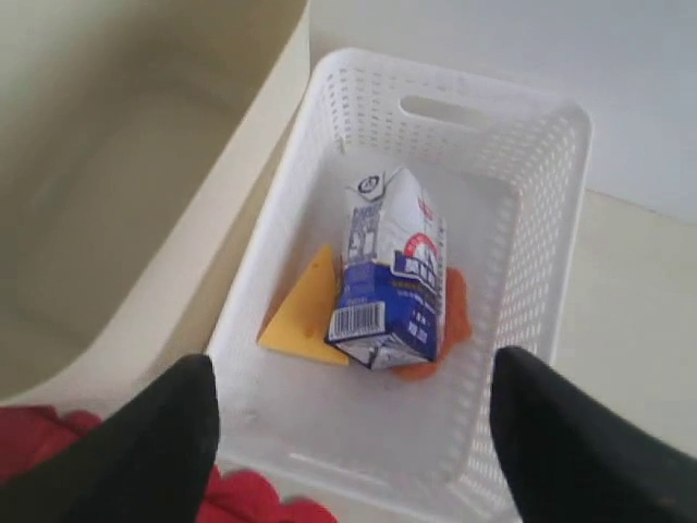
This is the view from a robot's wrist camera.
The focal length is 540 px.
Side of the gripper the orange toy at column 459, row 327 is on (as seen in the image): right
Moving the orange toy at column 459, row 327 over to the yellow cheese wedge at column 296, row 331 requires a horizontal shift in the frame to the left.
